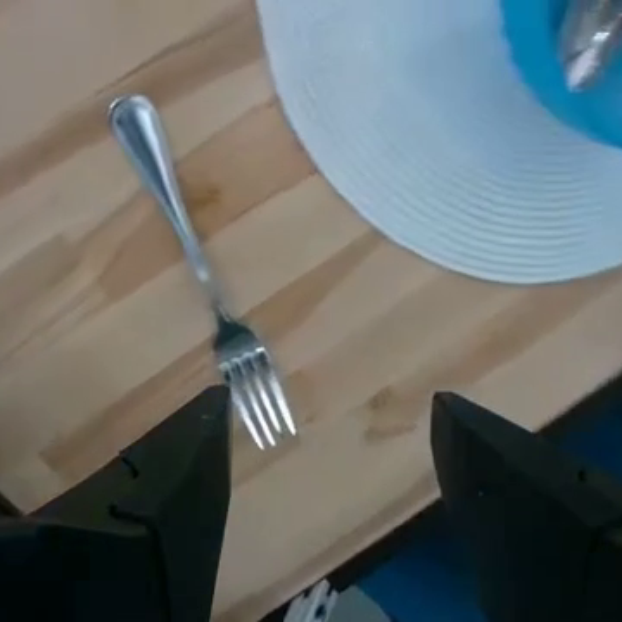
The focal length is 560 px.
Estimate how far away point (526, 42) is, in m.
0.277
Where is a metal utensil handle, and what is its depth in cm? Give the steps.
Location: (135, 120)
Opposite edges: (125, 97), (198, 280)
Apparent span = sqrt((198 - 125)^2 + (280 - 97)^2) = 197 px
Actual span: about 9.6 cm
Depth = focal length * actual span / apparent span = 560 * 9.6 / 197 = 27.3 cm
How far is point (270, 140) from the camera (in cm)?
28.5
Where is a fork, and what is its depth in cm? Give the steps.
Location: (246, 368)
Opposite edges: (126, 97), (276, 435)
Apparent span = sqrt((276 - 126)^2 + (435 - 97)^2) = 370 px
Actual span: about 20.2 cm
Depth = focal length * actual span / apparent span = 560 * 20.2 / 370 = 30.6 cm
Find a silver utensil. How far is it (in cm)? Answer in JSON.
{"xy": [584, 57], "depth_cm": 29.7}
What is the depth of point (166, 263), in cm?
29.2
